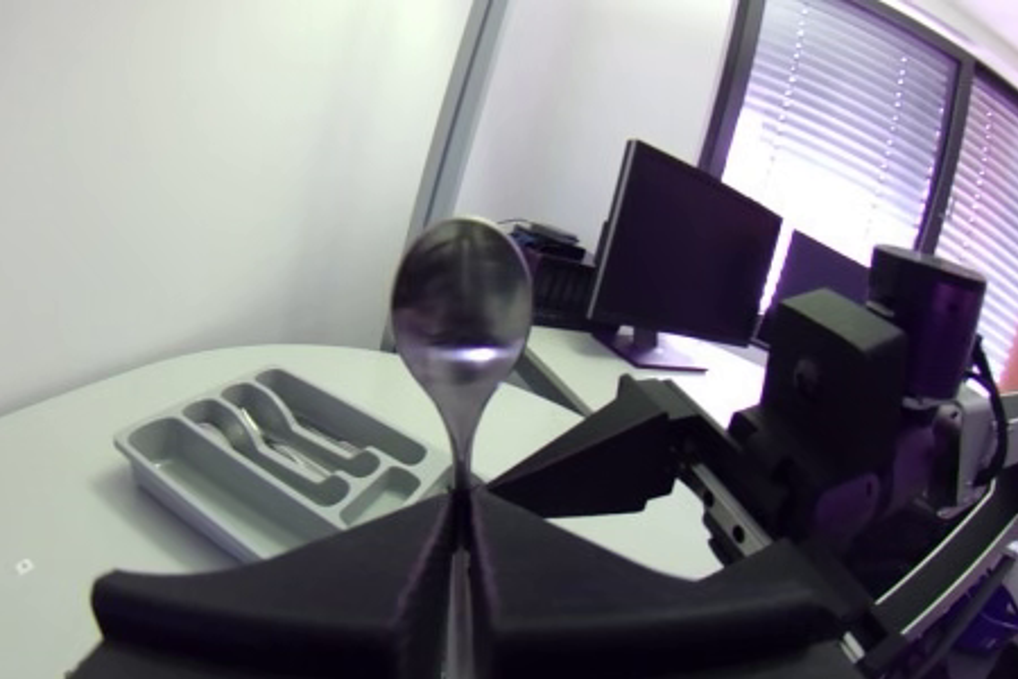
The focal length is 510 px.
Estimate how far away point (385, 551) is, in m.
0.066
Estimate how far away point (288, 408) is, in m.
0.681
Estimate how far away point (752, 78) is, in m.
1.739
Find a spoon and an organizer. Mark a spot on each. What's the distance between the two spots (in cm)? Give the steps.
Spoon: pixel (460, 286), depth ~ 9.7 cm
Organizer: pixel (270, 485), depth ~ 47.4 cm
Gap in the image plane ~ 23.4 cm
Depth gap = 47.4 - 9.7 = 37.7 cm
Distance = sqrt(gap in the image plane**2 + depth gap**2) = sqrt(23.4**2 + 37.7**2) = 44.4 cm
